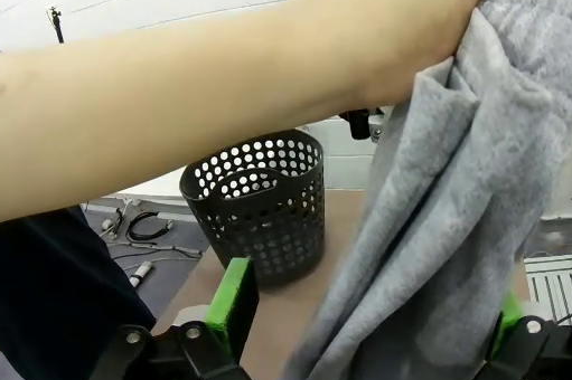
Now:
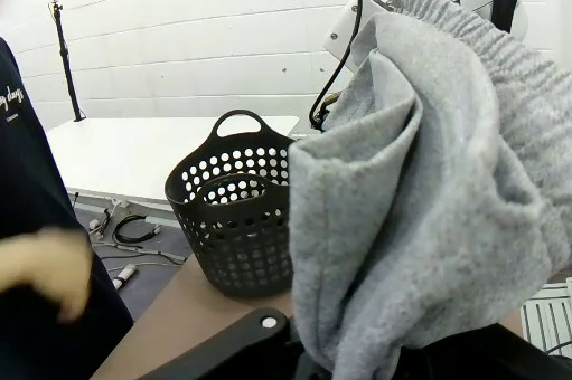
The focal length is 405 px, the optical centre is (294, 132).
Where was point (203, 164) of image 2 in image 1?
[214, 160]
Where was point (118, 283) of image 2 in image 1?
[135, 281]
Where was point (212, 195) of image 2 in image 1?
[224, 188]
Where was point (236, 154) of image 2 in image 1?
[246, 148]
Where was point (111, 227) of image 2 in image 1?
[124, 226]
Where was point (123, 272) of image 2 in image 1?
[140, 269]
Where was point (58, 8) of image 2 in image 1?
[57, 14]
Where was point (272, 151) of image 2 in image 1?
[280, 143]
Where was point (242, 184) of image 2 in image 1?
[253, 177]
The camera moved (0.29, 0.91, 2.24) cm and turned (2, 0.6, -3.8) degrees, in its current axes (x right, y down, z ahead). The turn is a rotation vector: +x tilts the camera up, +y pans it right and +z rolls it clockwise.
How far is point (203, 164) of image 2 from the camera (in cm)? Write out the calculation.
In image 1: (214, 160)
Lens distortion: small
With the camera's turn undone = (214, 160) rotated by (-2, -0.6, 3.8) degrees = (207, 169)
Parallax in y = 169 - 164 = 5 px, too small to triangulate
Estimated depth: about 68.2 cm
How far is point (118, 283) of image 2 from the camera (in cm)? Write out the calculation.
In image 1: (135, 281)
Lens distortion: too large to triangulate
Estimated depth: about 187.3 cm
